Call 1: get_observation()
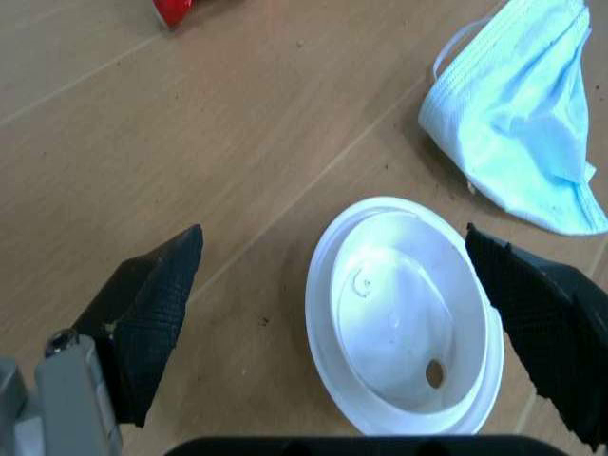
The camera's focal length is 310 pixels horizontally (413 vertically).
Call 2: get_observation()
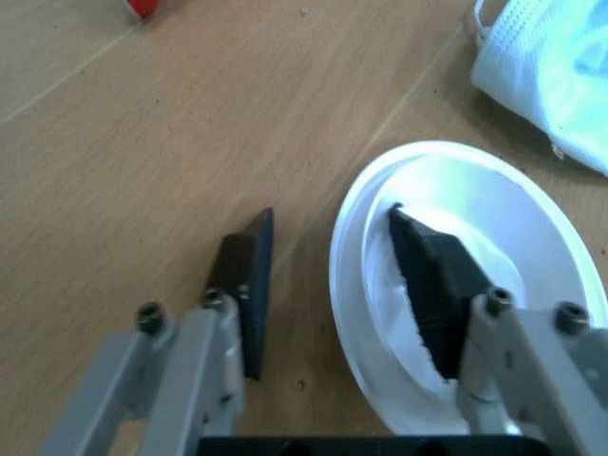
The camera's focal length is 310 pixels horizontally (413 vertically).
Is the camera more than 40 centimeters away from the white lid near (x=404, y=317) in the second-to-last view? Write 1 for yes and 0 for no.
0
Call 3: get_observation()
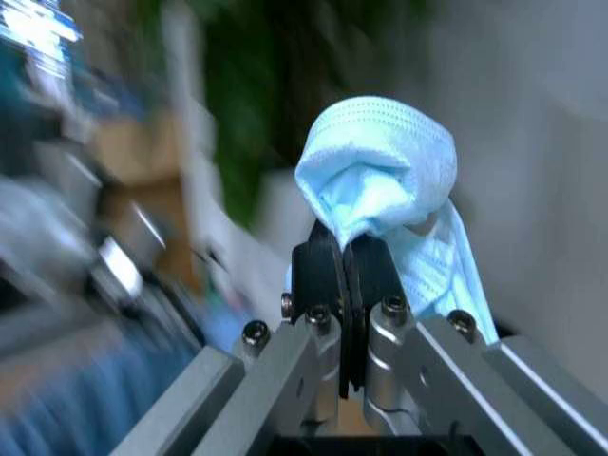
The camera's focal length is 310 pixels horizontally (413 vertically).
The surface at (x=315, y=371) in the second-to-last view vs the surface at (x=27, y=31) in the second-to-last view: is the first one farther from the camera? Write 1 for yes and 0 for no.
0
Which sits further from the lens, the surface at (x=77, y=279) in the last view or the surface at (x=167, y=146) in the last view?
the surface at (x=167, y=146) in the last view
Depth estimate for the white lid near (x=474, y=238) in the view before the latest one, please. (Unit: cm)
14.6 centimeters
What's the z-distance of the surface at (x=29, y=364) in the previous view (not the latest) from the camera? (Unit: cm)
12.1 centimeters
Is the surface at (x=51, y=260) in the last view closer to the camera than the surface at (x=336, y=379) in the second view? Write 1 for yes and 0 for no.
0
